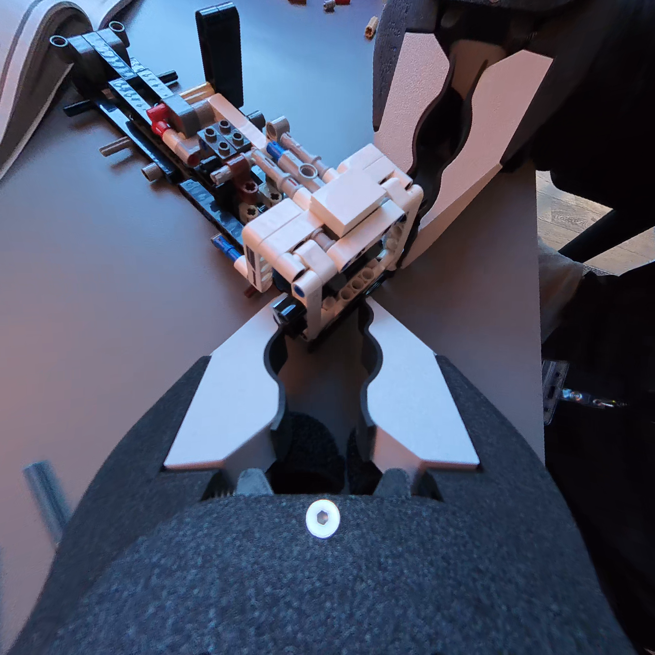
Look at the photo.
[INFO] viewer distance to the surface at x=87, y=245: 14.1 centimeters
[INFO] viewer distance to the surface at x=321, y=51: 21.7 centimeters
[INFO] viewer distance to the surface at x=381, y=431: 7.0 centimeters
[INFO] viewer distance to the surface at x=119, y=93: 14.0 centimeters
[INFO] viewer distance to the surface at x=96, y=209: 14.7 centimeters
